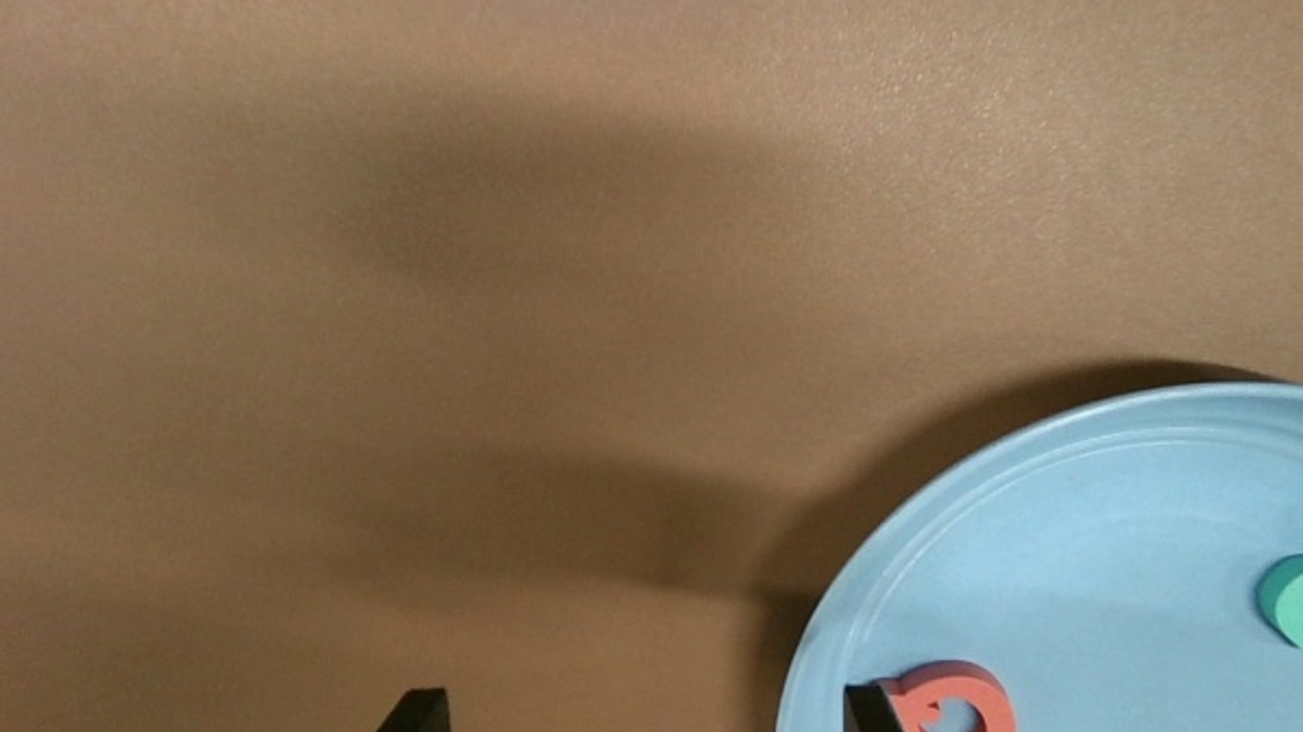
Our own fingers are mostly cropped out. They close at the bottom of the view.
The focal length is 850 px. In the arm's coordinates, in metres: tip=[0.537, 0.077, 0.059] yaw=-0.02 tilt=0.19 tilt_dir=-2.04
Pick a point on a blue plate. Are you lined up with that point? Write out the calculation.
Blue plate: pixel (1086, 558)
Spot straight below the gripper: (677, 561)
Offset right in the image ≈ 0.105 m
Offset up in the image ≈ 0.003 m
Image right, in the arm's axes = (cos(yaw), sin(yaw)) = (cos(-0.02), sin(-0.02)) = (1.000, -0.020)
Image up, in the arm's axes = (-sin(yaw), cos(yaw)) = (0.020, 1.000)
Move = offset right × image right + offset up × image up = 0.105 × (1.000, -0.020) + 0.003 × (0.020, 1.000) = (0.105, 0.001) m
New position = tip + move = (0.537, 0.077) + (0.105, 0.001) = (0.642, 0.078) m
Distance to move = √(0.105² + 0.001²) = 0.105 m
Lined up (within 0.02 m)? 0.105 ≥ 0.02, so no
